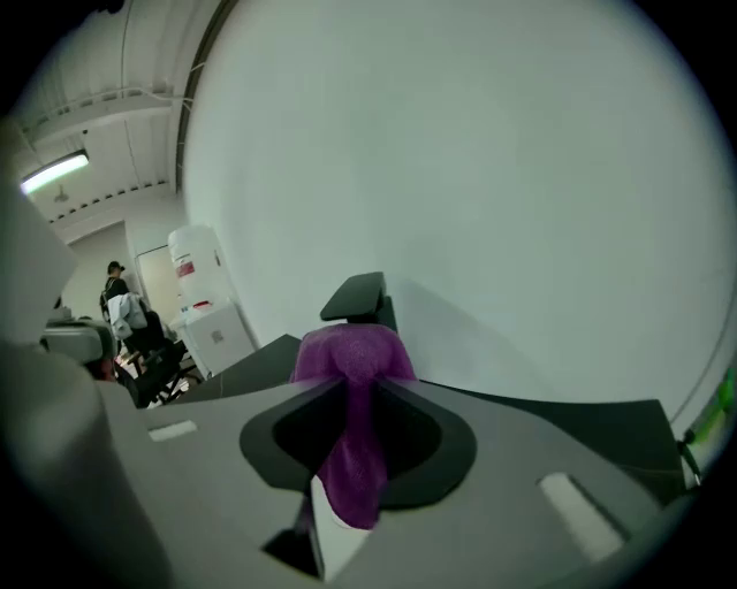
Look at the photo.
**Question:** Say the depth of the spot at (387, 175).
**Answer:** 18.3cm

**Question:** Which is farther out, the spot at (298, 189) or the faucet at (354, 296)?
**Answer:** The spot at (298, 189)

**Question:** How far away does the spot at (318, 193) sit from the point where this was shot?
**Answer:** 24.7cm

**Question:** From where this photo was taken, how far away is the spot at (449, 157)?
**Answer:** 14.2cm

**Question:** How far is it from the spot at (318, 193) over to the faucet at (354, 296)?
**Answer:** 19.9cm

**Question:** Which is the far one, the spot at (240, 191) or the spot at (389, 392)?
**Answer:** The spot at (240, 191)

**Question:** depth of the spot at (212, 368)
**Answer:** 72.7cm

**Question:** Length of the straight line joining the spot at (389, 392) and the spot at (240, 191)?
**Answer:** 61.3cm

